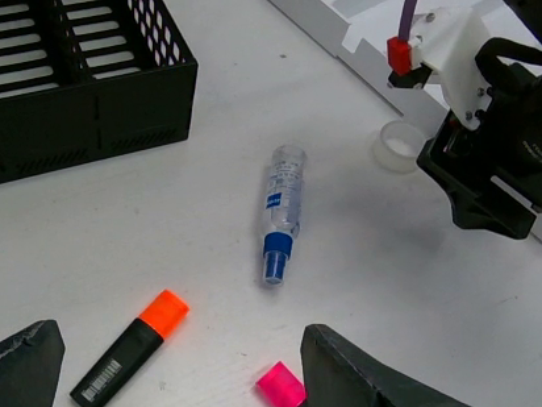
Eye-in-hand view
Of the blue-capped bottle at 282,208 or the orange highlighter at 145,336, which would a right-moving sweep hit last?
the blue-capped bottle
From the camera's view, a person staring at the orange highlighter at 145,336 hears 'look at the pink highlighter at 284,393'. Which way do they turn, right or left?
right
